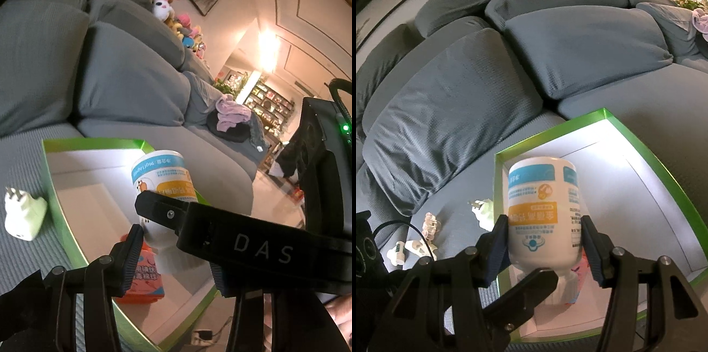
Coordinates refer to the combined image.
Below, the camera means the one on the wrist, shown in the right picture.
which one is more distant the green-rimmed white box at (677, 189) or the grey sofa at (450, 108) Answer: grey sofa
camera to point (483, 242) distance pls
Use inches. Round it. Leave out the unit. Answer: 3
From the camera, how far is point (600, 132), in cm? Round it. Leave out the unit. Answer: 26
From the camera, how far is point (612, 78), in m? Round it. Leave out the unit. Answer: 0.39
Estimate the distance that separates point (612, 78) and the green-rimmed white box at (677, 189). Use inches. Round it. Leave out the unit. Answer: 17
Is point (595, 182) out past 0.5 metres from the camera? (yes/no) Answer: no
